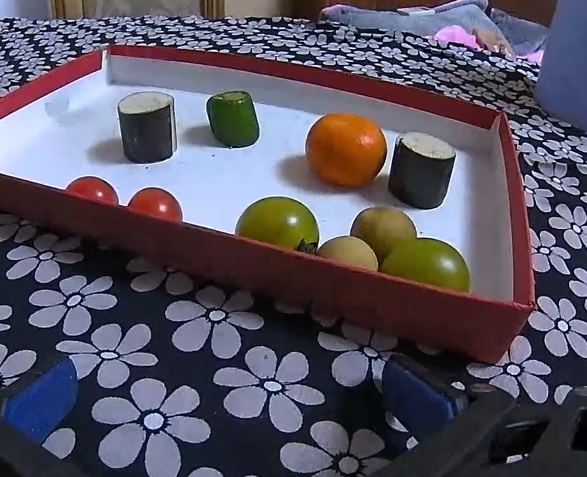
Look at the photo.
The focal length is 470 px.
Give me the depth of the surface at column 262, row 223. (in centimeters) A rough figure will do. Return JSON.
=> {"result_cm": 18}
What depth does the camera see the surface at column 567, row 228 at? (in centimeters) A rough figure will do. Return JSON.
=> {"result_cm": 25}
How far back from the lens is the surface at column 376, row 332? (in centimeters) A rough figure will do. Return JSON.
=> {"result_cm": 18}
